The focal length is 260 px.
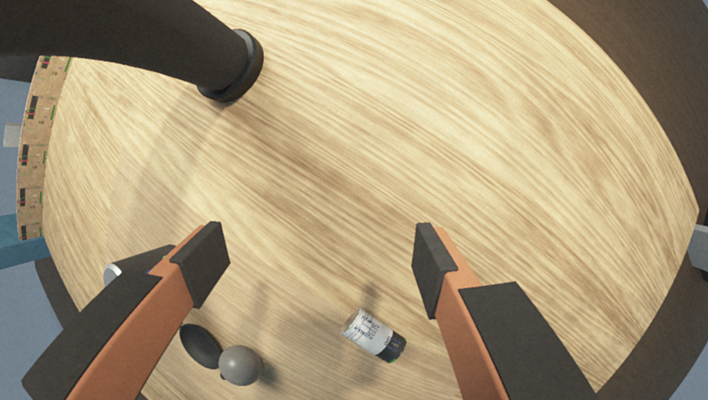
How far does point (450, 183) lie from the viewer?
9.09 inches

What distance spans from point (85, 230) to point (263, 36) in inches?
22.05

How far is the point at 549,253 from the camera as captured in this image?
219 millimetres

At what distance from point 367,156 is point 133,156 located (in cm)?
35.8

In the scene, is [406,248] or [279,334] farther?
[279,334]

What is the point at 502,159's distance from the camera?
22.0 centimetres

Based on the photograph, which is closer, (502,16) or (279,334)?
(502,16)

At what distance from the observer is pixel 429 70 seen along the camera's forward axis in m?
0.223

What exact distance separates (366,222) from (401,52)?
0.569 ft

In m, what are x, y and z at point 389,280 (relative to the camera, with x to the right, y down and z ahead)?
(0.036, 0.081, 0.248)

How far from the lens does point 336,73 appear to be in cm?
23.7

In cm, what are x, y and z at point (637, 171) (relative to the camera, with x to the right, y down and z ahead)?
(36.8, -3.5, 18.6)

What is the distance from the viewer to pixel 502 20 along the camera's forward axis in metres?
0.202

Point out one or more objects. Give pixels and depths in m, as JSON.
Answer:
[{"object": "battery", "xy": [374, 336], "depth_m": 0.224}, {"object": "ball", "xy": [240, 365], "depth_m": 0.238}, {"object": "bowl", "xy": [200, 345], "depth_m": 0.297}]

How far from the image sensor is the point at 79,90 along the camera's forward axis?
323mm

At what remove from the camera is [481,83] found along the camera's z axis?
21.6cm

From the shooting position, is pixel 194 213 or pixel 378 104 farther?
pixel 194 213

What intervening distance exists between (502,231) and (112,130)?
1.961ft
